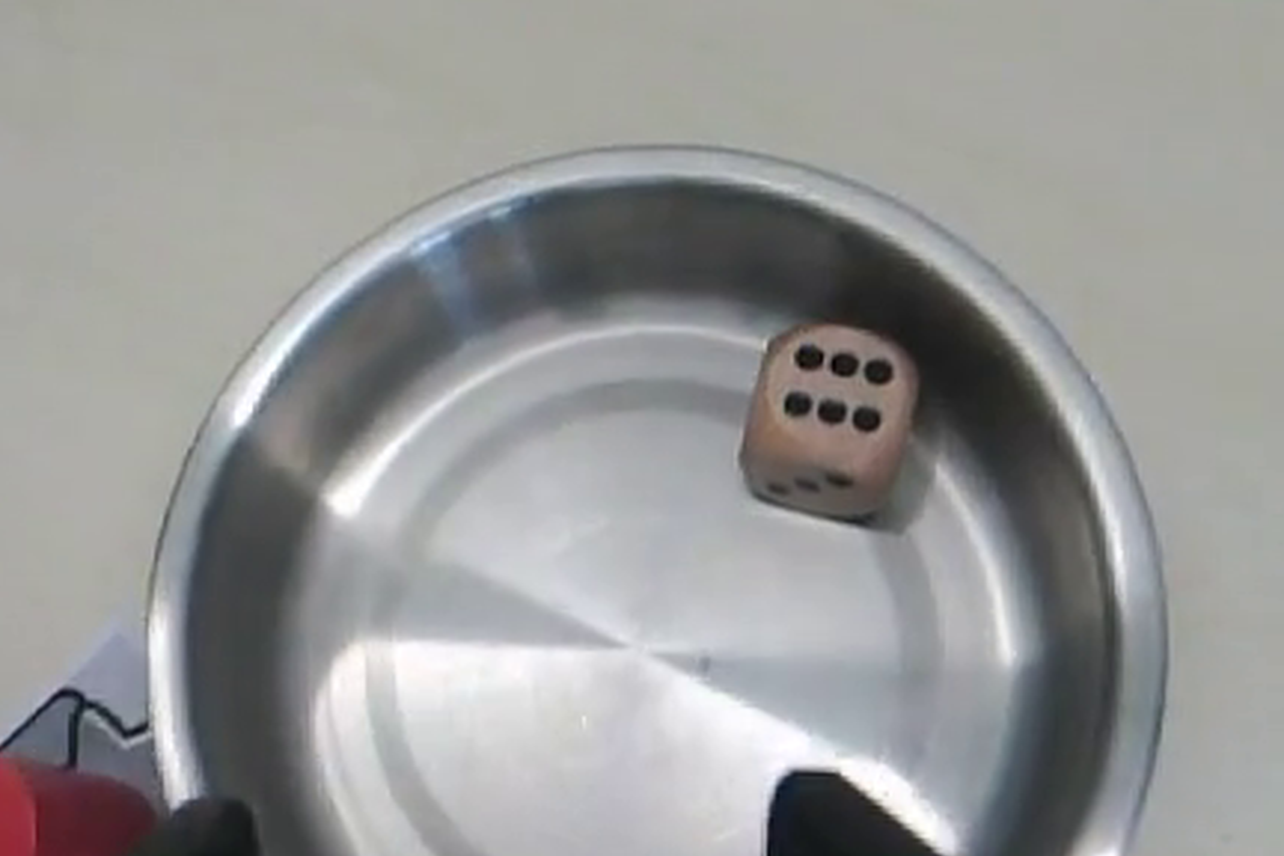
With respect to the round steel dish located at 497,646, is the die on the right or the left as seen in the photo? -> right
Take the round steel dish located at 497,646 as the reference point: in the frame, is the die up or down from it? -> up
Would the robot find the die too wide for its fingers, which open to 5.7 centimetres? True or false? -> false
